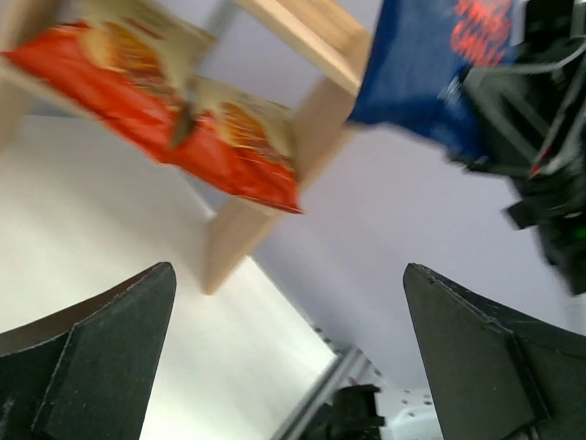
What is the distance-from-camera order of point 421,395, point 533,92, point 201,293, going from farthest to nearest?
point 201,293, point 421,395, point 533,92

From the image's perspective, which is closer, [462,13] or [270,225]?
[462,13]

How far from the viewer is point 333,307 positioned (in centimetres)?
88.4

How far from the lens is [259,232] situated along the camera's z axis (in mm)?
613

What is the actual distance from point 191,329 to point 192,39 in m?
0.44

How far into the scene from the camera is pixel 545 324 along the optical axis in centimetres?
8.9

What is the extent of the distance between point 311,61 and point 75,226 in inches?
17.17

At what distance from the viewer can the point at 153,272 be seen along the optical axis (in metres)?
0.13

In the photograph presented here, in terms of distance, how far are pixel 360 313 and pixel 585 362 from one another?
826 mm

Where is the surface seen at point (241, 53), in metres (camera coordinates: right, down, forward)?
(-0.114, -0.366, 0.869)

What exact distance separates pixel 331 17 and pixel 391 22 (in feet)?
1.54

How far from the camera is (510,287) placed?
71.6 cm

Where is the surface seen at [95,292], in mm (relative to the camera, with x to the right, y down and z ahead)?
(-278, 102, 550)

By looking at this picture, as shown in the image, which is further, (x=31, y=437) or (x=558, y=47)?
(x=558, y=47)

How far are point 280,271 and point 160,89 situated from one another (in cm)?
51.2

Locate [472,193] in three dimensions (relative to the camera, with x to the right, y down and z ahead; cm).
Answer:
(32.9, -4.8, 71.2)

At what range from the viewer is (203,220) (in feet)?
2.76

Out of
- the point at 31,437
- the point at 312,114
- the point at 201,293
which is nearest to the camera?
the point at 31,437

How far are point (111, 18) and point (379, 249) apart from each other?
604mm

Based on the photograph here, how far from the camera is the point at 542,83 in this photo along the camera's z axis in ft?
0.81

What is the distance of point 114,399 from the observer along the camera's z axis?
100 millimetres

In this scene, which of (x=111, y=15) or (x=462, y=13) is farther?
(x=111, y=15)

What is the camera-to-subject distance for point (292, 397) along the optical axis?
2.134 ft
